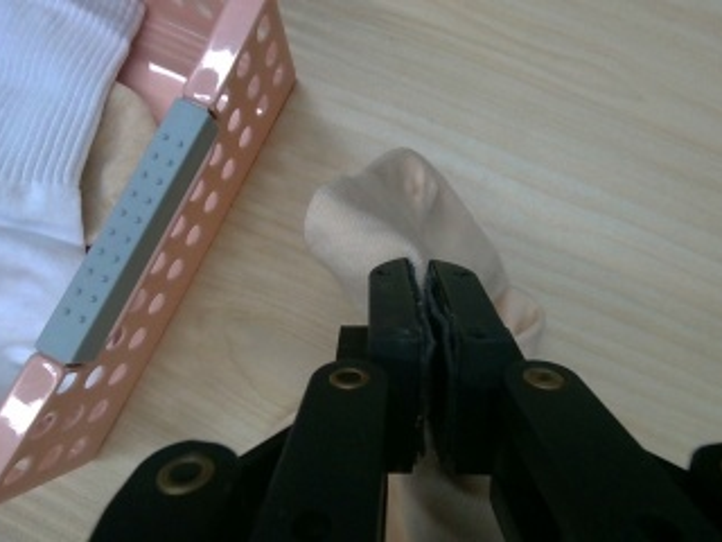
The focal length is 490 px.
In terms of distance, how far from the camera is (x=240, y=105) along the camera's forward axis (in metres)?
0.179

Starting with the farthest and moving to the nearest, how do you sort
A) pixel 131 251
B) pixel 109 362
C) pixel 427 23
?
pixel 427 23 > pixel 109 362 > pixel 131 251

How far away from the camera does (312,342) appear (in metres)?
0.208

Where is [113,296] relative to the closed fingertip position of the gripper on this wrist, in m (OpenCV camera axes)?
(-0.079, -0.001, 0.022)

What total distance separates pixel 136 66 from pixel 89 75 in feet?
0.082

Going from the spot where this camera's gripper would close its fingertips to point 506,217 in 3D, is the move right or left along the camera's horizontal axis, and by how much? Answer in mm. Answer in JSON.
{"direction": "right", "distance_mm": 51}

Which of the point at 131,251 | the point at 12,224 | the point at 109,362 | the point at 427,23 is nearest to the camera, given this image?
the point at 131,251

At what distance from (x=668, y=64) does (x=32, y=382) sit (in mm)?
272

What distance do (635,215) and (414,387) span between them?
6.86 inches

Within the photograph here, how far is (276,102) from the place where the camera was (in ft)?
0.693

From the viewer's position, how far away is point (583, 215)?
210mm

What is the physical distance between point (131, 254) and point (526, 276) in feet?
0.499

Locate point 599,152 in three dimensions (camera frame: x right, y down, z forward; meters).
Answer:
(0.106, -0.053, 0.214)

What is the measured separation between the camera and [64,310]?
131 mm

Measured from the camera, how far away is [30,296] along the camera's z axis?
0.645 feet

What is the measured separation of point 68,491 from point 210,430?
6.3 centimetres

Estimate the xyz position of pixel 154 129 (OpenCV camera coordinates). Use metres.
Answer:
(-0.090, -0.062, 0.217)

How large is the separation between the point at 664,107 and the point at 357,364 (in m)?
0.214

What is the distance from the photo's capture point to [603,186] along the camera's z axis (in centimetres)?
21.1

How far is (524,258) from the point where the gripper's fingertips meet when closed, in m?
0.113

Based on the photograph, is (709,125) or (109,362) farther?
(709,125)

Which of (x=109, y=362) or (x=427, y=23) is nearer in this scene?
(x=109, y=362)

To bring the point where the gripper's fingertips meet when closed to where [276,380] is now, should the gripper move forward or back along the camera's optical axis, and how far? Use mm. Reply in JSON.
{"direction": "forward", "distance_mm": 94}

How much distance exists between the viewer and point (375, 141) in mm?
220

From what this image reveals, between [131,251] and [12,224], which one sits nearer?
[131,251]

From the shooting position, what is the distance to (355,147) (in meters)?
0.220

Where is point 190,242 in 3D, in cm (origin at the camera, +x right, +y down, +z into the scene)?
(-6.7, -1.1, 19.6)
